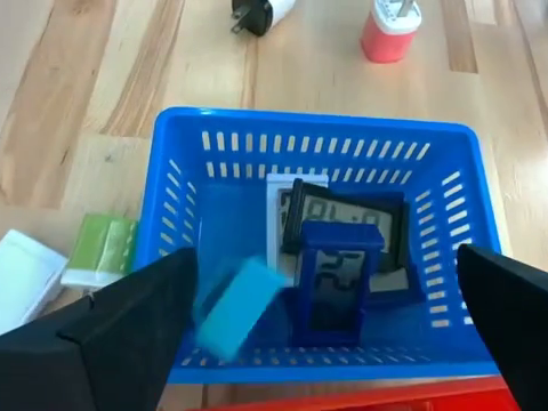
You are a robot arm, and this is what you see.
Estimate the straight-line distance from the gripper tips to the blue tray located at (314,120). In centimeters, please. 8.8 centimetres
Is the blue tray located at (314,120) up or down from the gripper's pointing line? up
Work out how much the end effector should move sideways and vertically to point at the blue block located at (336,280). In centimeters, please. right: 0.6 centimetres, down: 3.6 centimetres
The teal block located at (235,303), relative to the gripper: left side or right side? left
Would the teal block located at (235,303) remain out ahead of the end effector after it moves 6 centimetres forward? no
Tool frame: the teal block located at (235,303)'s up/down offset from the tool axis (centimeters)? down: 3.4 centimetres
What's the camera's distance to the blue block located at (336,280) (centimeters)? 16.7 centimetres
